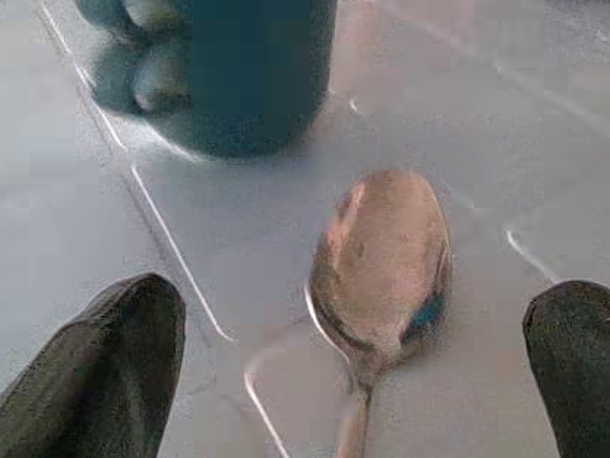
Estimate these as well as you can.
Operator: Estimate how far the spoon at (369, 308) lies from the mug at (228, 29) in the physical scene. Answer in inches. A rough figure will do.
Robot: 4
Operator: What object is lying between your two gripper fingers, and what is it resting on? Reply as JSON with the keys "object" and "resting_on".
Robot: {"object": "spoon", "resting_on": "tiled surface"}
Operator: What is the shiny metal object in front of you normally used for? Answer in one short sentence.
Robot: It is normally used for scooping, stirring or eating food.
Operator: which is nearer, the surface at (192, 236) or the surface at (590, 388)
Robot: surface at (590, 388)
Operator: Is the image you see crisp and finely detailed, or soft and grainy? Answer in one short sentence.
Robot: The image is soft and grainy, with little fine detail.
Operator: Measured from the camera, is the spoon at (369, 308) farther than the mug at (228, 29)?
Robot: No.
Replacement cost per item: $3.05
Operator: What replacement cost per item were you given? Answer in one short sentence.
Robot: The replacement cost is $3.05 per item.
